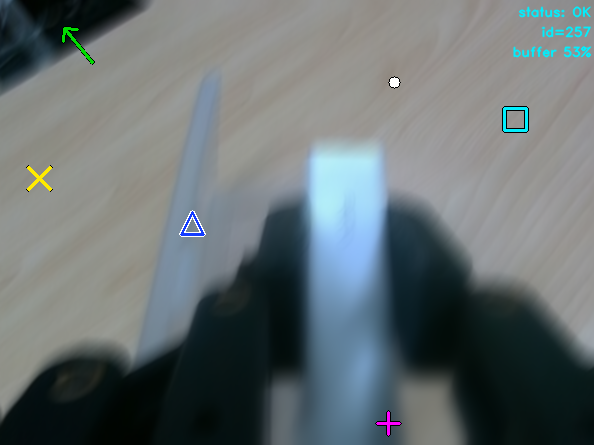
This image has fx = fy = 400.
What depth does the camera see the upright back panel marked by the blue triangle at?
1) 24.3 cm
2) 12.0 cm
2) 12.0 cm
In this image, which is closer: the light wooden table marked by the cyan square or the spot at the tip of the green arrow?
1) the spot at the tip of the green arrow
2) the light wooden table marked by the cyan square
2) the light wooden table marked by the cyan square
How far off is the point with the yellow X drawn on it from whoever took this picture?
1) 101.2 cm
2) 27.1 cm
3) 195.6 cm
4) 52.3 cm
2) 27.1 cm
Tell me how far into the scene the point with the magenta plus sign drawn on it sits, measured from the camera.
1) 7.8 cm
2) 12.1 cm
1) 7.8 cm
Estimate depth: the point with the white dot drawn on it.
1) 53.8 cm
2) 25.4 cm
2) 25.4 cm
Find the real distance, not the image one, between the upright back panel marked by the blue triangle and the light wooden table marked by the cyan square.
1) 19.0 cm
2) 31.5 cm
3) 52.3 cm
1) 19.0 cm
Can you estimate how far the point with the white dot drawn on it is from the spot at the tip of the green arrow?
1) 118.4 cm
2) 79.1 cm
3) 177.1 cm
3) 177.1 cm
